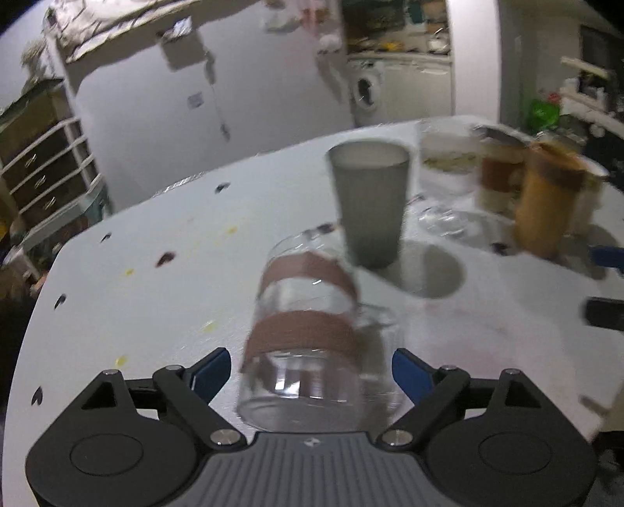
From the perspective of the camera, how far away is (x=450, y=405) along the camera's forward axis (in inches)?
2.92

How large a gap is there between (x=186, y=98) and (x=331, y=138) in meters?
0.687

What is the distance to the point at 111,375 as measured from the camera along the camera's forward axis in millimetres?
80

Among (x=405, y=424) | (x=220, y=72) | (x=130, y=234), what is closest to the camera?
(x=405, y=424)

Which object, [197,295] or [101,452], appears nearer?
[101,452]

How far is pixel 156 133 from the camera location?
89.0cm

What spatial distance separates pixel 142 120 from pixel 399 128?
2.974 feet

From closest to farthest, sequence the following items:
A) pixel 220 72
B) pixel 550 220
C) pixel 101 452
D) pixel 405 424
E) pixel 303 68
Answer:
1. pixel 101 452
2. pixel 405 424
3. pixel 550 220
4. pixel 220 72
5. pixel 303 68

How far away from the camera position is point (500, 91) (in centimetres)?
120.7

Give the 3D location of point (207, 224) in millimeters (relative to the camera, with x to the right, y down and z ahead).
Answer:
(-152, -90, 400)

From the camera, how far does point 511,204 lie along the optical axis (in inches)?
12.02

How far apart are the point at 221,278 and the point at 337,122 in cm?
113.0

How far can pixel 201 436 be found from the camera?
6.0cm

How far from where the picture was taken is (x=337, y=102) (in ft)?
3.575

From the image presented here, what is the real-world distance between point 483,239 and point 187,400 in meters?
0.332

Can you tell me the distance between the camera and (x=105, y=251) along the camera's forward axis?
41.2 cm

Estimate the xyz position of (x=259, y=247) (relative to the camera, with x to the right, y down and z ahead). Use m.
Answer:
(-0.062, -0.045, 0.339)

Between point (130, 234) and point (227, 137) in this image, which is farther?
point (227, 137)

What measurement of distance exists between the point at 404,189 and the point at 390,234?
0.045 metres

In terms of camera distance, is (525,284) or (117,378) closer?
(117,378)

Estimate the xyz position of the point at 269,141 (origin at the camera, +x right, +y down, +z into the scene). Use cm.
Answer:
(-17.7, -59.9, 110.2)

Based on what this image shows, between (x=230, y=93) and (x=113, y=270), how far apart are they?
901 millimetres

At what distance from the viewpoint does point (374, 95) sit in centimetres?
236.7
